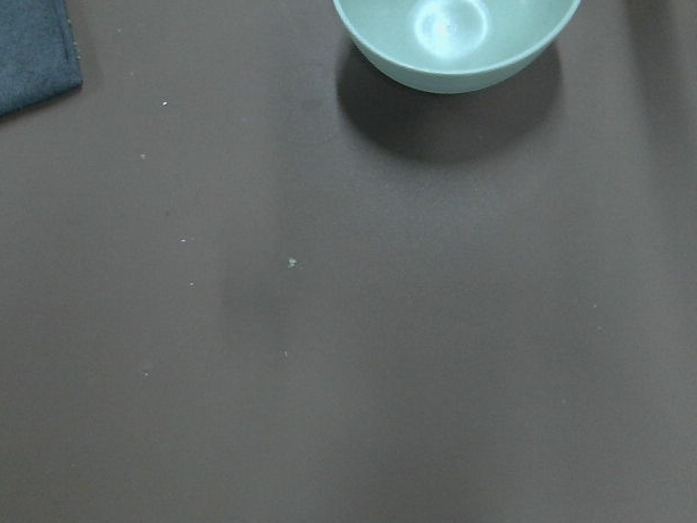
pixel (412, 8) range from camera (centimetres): 32.2
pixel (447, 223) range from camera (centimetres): 30.3
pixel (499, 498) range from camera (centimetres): 27.1
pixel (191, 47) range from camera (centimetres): 34.8
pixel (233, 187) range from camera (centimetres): 32.4
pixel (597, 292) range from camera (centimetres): 28.5
